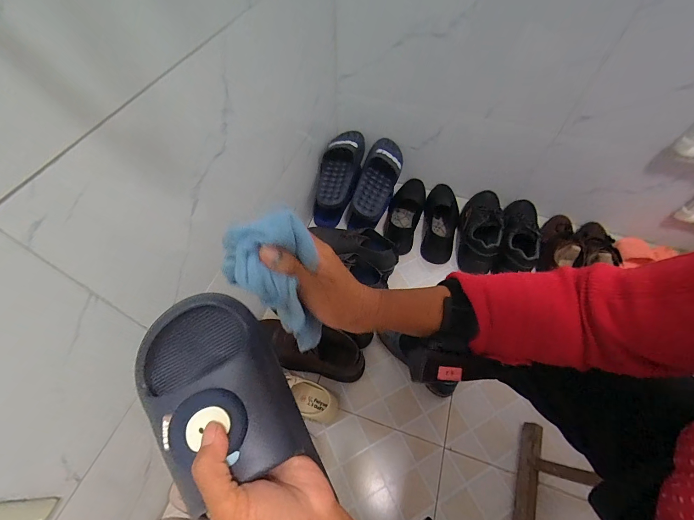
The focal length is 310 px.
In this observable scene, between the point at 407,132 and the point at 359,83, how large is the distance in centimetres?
21.0

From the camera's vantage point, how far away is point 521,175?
0.974 meters

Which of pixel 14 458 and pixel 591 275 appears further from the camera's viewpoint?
pixel 14 458

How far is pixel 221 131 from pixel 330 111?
2.304ft

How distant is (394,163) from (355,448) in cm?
73.8

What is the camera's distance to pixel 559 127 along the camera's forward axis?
0.834 meters

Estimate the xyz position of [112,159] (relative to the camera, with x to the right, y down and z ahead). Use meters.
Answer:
(-0.279, -0.120, 0.371)

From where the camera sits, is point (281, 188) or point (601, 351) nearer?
point (601, 351)

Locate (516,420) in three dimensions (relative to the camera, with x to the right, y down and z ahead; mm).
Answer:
(373, 354, 688)

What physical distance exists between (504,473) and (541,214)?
2.597 feet

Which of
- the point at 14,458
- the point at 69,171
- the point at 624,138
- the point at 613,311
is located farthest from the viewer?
the point at 624,138

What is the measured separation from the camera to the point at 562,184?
94.8 centimetres

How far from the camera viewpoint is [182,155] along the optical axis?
1.392 feet

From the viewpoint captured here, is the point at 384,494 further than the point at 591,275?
Yes

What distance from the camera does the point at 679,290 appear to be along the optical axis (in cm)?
23.1

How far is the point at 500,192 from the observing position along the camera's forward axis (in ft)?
3.424

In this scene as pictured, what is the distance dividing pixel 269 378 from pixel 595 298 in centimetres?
28.9

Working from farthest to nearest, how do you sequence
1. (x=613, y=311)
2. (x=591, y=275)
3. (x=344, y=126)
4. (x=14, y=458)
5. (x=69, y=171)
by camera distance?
(x=344, y=126) > (x=14, y=458) > (x=69, y=171) > (x=591, y=275) > (x=613, y=311)

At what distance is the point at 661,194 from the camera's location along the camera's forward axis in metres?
0.877

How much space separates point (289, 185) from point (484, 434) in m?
0.843

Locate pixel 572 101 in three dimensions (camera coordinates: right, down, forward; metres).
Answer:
(0.566, -0.399, 0.783)

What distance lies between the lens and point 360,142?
3.037 feet

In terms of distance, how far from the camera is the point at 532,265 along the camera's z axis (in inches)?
32.59
